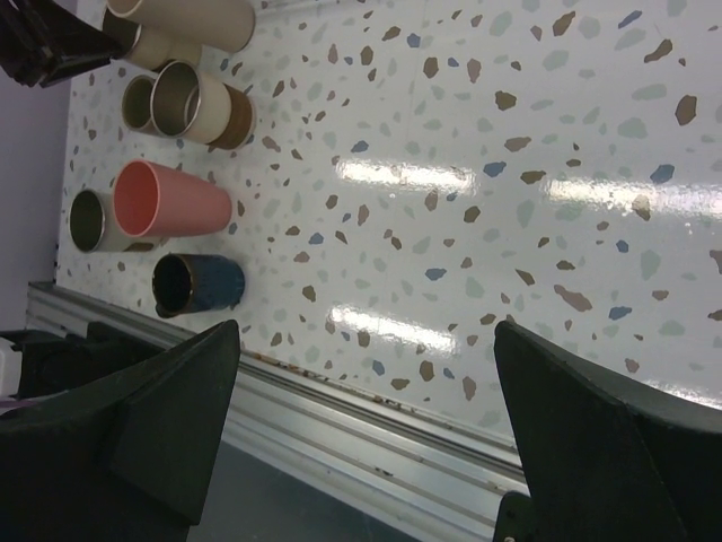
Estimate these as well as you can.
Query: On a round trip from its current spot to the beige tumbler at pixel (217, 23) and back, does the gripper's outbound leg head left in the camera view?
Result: yes
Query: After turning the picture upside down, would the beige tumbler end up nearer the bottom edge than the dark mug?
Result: yes
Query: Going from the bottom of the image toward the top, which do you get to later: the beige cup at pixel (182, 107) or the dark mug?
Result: the beige cup
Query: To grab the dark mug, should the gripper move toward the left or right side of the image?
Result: left
